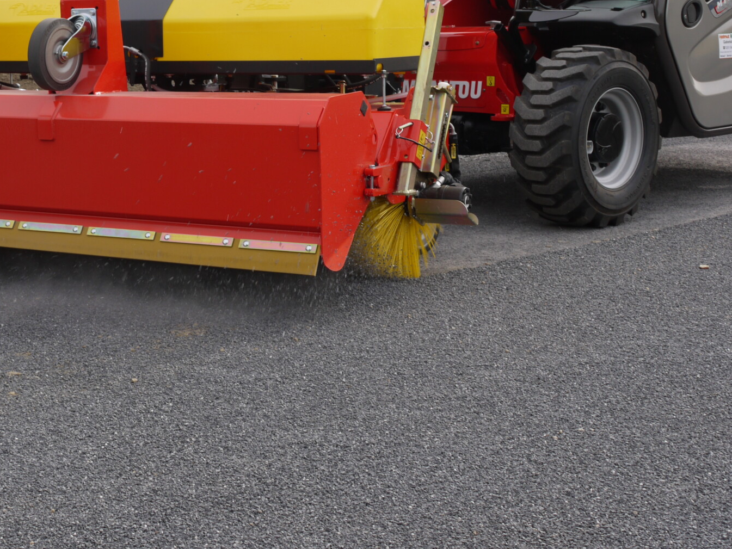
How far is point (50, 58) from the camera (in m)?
4.588
